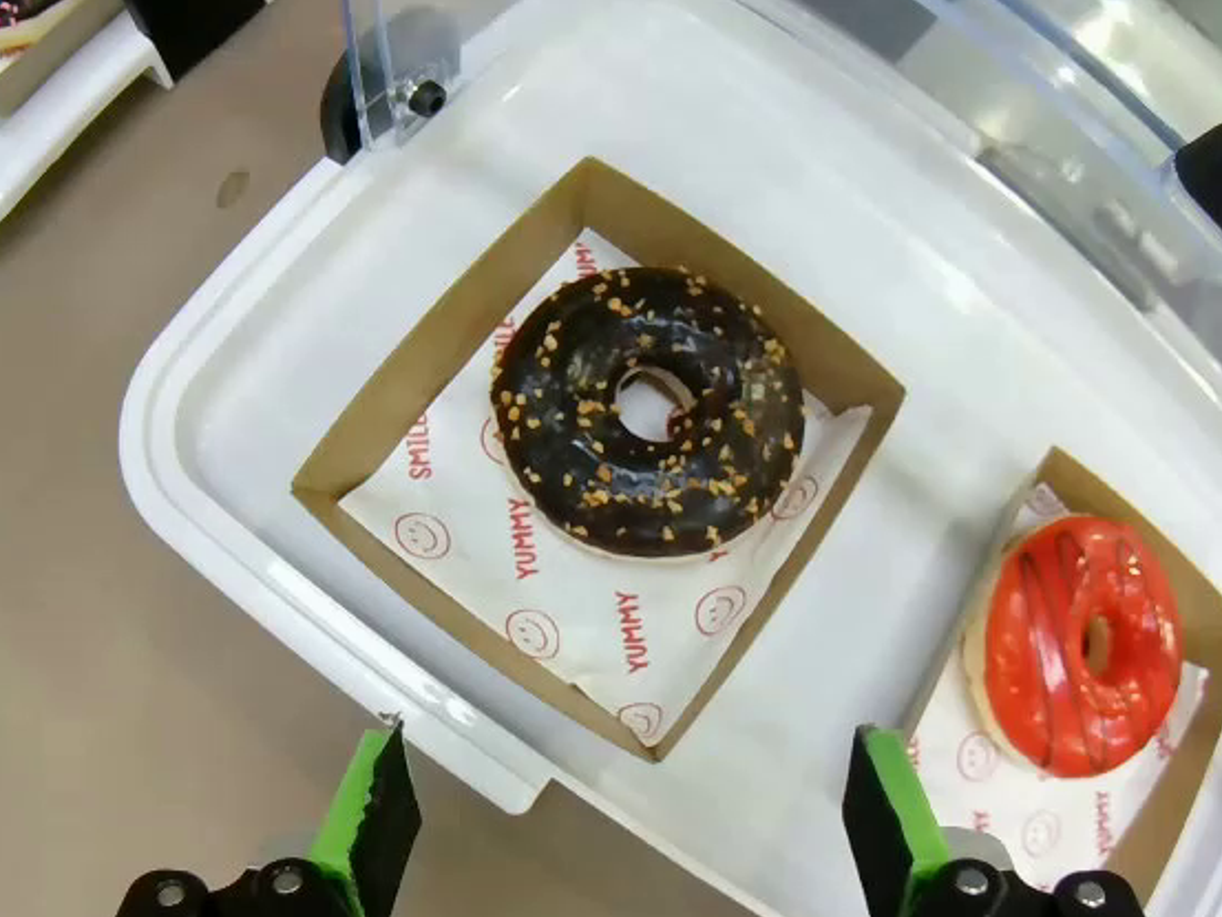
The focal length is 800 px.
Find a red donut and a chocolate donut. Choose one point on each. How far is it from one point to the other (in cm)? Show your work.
Red donut: at (1070, 652), depth ~ 22.6 cm
Chocolate donut: at (628, 496), depth ~ 21.6 cm
Difference in the image plane ~ 15.1 cm
Depth difference = 22.6 - 21.6 = 1.0 cm
Distance = sqrt(difference in the image plane**2 + depth difference**2) = sqrt(15.1**2 + 1.0**2) = 15.1 cm
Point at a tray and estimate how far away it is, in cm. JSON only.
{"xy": [1017, 352], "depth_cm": 28.5}
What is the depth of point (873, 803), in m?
0.116
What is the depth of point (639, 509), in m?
0.216
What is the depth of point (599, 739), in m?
0.234
